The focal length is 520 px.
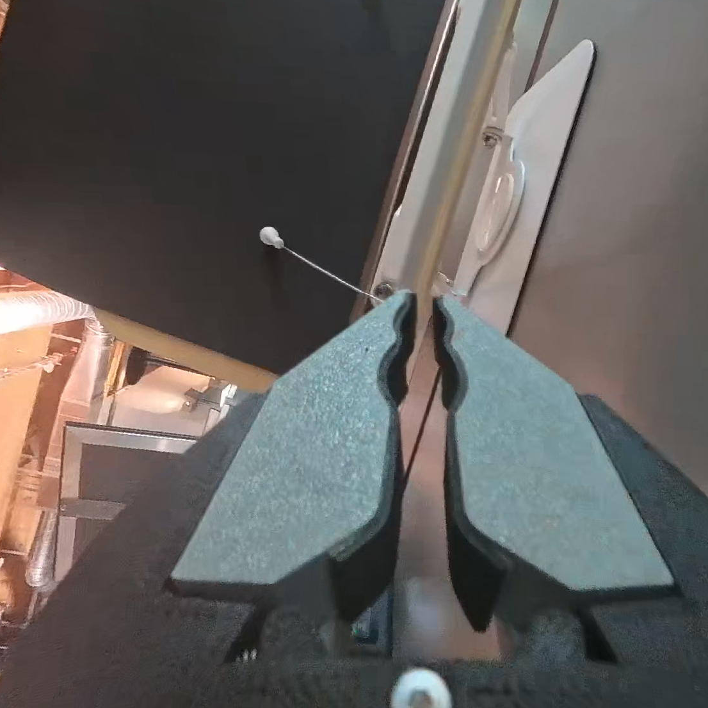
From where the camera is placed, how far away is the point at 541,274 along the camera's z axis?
0.299 m

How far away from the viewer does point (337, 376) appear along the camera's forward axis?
0.102 metres

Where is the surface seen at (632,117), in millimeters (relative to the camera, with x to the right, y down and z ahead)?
(142, -121, 241)

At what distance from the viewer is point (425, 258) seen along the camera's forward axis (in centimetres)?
26.9

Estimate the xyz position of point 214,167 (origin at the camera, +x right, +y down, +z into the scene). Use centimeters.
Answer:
(-8.4, -11.8, 33.6)

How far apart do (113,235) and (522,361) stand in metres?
0.343

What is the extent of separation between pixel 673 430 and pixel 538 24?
0.453m

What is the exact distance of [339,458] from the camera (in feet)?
0.275

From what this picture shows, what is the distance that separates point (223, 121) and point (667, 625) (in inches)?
13.82

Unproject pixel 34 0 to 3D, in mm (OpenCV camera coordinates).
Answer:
(-258, -294, 465)

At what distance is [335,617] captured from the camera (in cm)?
7.5

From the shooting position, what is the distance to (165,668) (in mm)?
60

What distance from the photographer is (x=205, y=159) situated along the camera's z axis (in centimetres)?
34.1

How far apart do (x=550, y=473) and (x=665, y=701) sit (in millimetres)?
33

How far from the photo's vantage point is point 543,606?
0.206 feet

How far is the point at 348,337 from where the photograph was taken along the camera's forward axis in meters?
0.113
